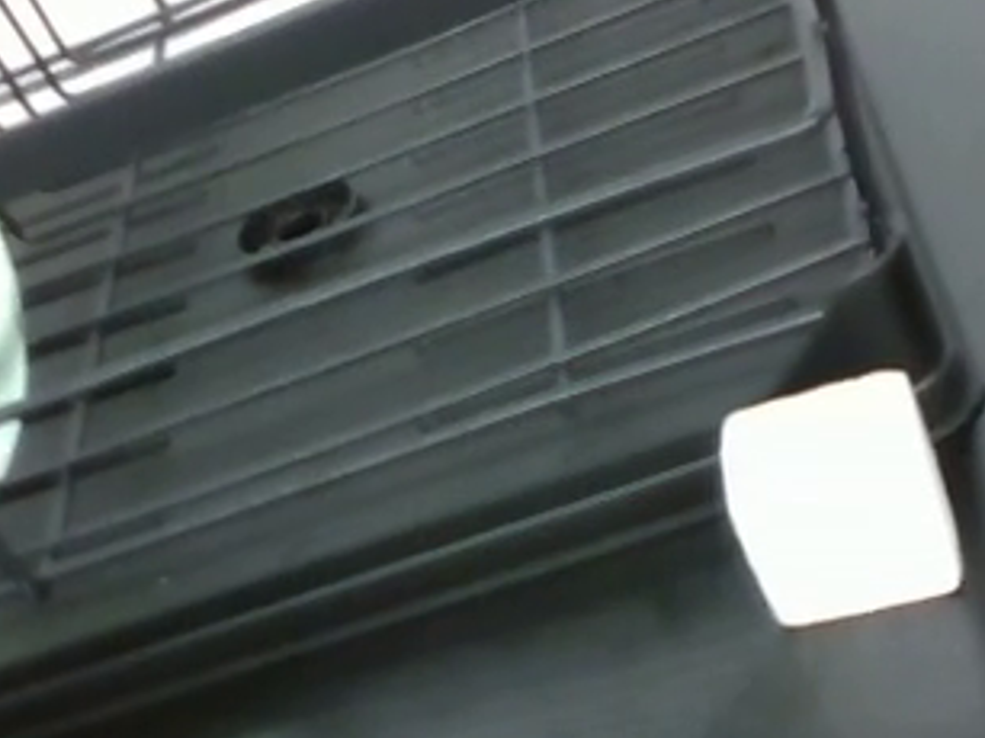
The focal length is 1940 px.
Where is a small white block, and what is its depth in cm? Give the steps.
Location: (832, 486)
Endpoints: (810, 393), (865, 611)
Size in the image = sqrt((865 - 810)**2 + (611 - 393)**2) = 225 px
Actual size ~ 4.3 cm
Depth = focal length * actual size / size in the image = 1940 * 4.3 / 225 = 37.1 cm
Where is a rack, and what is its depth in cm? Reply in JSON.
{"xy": [418, 223], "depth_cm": 53.4}
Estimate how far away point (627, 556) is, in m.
0.412
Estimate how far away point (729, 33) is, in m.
0.546
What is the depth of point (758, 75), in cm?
51.9
